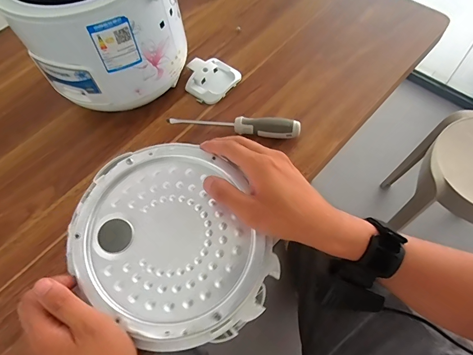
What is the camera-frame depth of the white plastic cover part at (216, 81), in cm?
51.2
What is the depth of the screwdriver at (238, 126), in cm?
46.2
